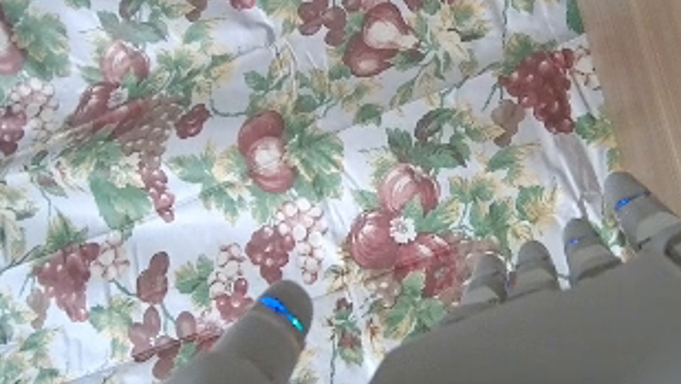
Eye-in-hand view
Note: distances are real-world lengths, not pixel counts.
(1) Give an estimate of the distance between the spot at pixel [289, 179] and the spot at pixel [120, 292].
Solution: It comes to 247 mm.
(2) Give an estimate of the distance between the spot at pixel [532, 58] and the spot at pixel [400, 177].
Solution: It comes to 184 mm.
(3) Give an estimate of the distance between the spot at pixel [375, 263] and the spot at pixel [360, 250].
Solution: It comes to 22 mm.
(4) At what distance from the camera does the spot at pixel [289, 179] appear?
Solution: Its depth is about 564 mm.
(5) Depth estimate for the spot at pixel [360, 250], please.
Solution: The camera is 556 mm from the spot at pixel [360, 250].
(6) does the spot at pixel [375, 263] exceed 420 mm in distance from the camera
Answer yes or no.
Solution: yes
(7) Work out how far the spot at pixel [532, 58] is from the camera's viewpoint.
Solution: Depth: 492 mm.
